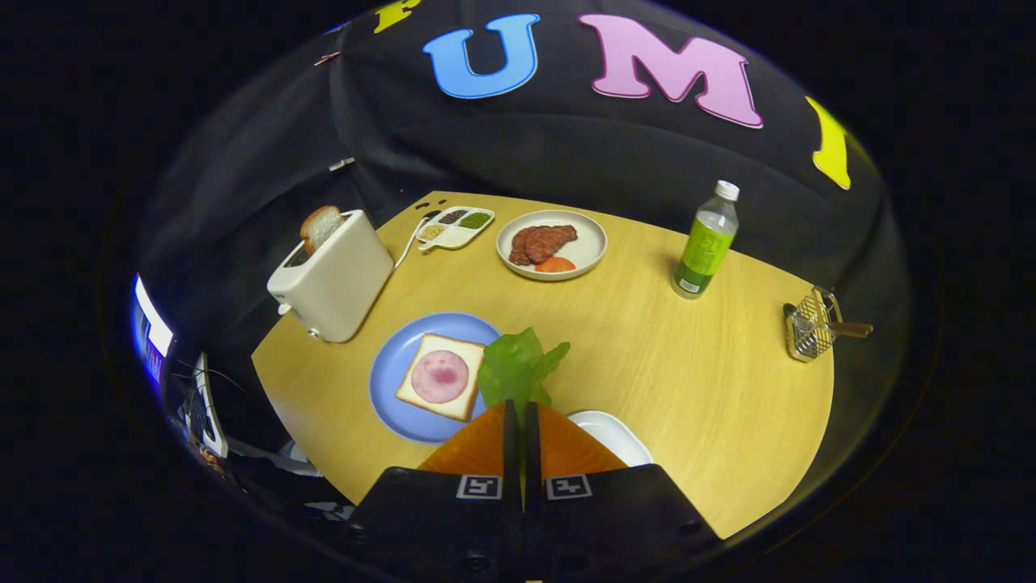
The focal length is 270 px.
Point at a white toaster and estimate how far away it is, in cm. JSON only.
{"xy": [325, 286], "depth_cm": 31.4}
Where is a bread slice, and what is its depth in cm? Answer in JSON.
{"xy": [455, 410], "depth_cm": 27.3}
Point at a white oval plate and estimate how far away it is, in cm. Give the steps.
Position in the image: (584, 249)
Opposite edges: (497, 245), (606, 245)
Size in pixels = 606 − 497 = 109 px
Real size ≈ 20.4 cm
Distance = focal length × real size ÷ size in pixels = 270 × 20.4 ÷ 109 = 50.5 cm
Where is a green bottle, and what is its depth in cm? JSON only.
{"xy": [714, 227], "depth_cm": 26.6}
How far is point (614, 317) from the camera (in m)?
0.374
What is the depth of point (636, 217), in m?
0.569
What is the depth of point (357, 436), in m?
0.265
